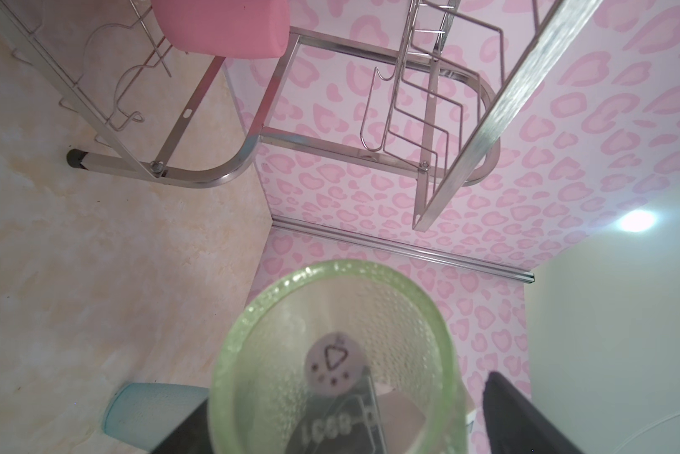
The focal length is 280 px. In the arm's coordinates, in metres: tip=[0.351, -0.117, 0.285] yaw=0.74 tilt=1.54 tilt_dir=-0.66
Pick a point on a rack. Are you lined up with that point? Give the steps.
Rack: at (451, 169)
Where the gripper would land, going straight down: left of the image
Offset right in the image ~ 0.067 m
Offset up in the image ~ -0.109 m
Image right, in the arm's axes = (cos(yaw), sin(yaw)) = (cos(0.74), sin(0.74)) = (0.738, 0.674)
Image up, in the arm's axes = (-sin(yaw), cos(yaw)) = (-0.674, 0.738)
Move = offset right * image right + offset up * image up = 0.067 * (0.738, 0.674) + (-0.109) * (-0.674, 0.738) = (0.123, -0.035) m
Goal = tip + move = (0.351, -0.117) + (0.123, -0.035) = (0.474, -0.152) m
Length of the move = sqrt(0.123**2 + (-0.035)**2) = 0.128 m
Lined up (within 0.02 m)? 0.128 >= 0.02, so no
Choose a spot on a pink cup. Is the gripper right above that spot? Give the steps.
Pink cup: at (220, 16)
Where the gripper would land, going straight down: left of the image
Offset right in the image ~ 0.144 m
Offset up in the image ~ -0.216 m
Image right, in the arm's axes = (cos(yaw), sin(yaw)) = (cos(0.74), sin(0.74)) = (0.738, 0.674)
Image up, in the arm's axes = (-sin(yaw), cos(yaw)) = (-0.674, 0.738)
Move = offset right * image right + offset up * image up = 0.144 * (0.738, 0.674) + (-0.216) * (-0.674, 0.738) = (0.252, -0.062) m
Goal = tip + move = (0.351, -0.117) + (0.252, -0.062) = (0.603, -0.179) m
Length of the move = sqrt(0.252**2 + (-0.062)**2) = 0.260 m
Lined up (within 0.02 m)? 0.260 >= 0.02, so no
